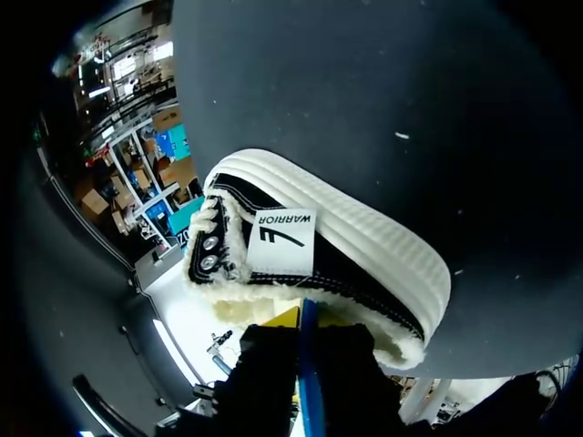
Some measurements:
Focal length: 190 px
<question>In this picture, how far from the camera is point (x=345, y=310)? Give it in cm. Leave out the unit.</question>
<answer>8.0</answer>
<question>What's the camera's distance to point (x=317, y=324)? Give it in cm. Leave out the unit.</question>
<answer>8.5</answer>
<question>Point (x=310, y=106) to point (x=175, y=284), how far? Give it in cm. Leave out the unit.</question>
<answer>416.1</answer>
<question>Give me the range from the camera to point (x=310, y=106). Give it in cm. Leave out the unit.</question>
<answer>9.4</answer>
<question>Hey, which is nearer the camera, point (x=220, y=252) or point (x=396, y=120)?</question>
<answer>point (x=396, y=120)</answer>
